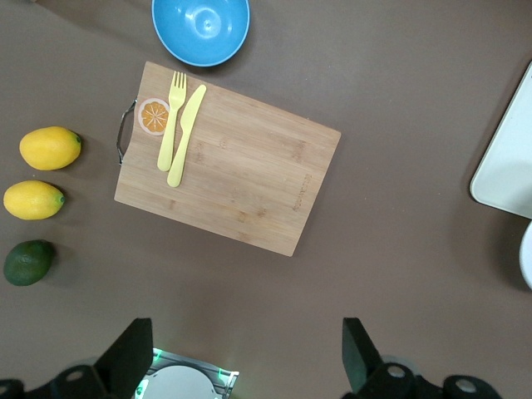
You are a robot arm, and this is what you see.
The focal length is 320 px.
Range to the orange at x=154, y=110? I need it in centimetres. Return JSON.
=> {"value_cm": 50.8}
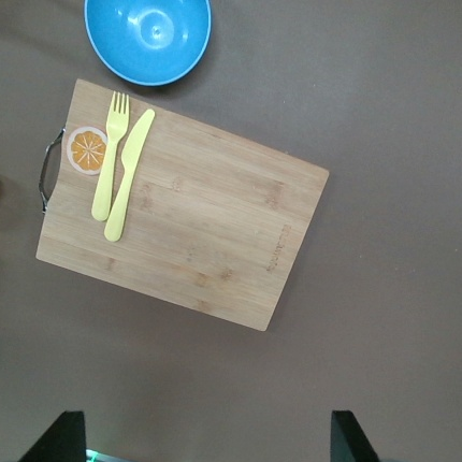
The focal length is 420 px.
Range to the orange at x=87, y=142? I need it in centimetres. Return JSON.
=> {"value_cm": 50.8}
